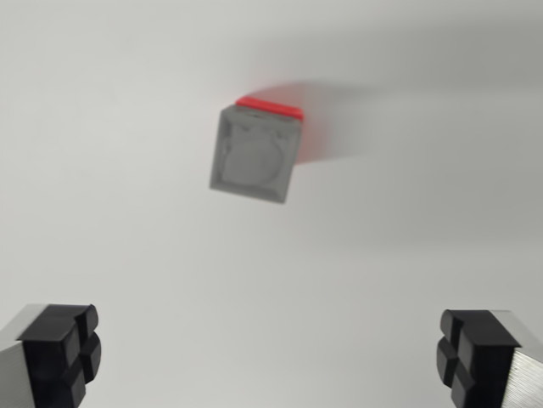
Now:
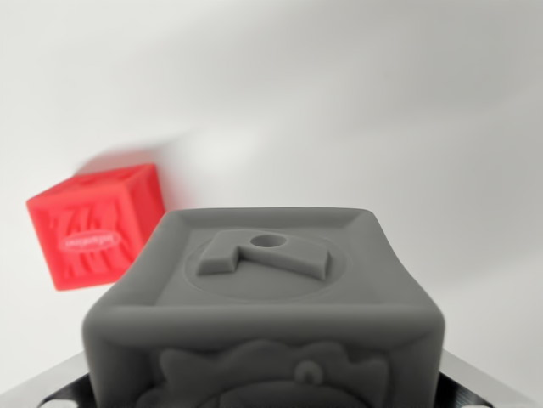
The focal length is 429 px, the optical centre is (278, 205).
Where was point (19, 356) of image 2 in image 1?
[138, 206]
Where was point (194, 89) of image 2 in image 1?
[351, 72]
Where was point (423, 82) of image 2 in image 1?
[494, 127]
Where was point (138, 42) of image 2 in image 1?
[331, 27]
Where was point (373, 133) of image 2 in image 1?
[450, 146]
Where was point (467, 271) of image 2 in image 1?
[467, 260]
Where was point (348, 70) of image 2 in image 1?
[452, 99]
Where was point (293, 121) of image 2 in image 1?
[403, 118]
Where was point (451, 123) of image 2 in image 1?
[499, 159]
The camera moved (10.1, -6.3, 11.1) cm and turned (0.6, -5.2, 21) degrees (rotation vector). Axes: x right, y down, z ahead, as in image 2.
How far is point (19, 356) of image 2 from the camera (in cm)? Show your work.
Same point in image 1: (138, 206)
Lens distortion: small
Corrected for the turn = (138, 206) rotated by (-0.6, 5.2, -21) degrees = (189, 252)
Shift in x = 189 − 19 = 170 px
Pixels from centre = 189 − 278 = -89 px
Depth = (focal length × move right − pixels from centre × move ahead) ÷ shift = (429 × 10.1 − (-89) × 11.1) ÷ 170 = (4332.9 − (-987.9)) ÷ 170 = 5320.8 ÷ 170 = 31.3 cm
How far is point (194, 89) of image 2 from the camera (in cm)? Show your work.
Same point in image 1: (351, 72)
Lens distortion: small
Corrected for the turn = (351, 72) rotated by (-0.6, 5.2, -21) degrees = (338, 50)
Shift in x = 338 − 194 = 144 px
Pixels from centre = 338 − 278 = 60 px
Depth = (focal length × move right − pixels from centre × move ahead) ÷ shift = (429 × 10.1 − 60 × 11.1) ÷ 144 = (4332.9 − 666) ÷ 144 = 3666.9 ÷ 144 = 25.5 cm
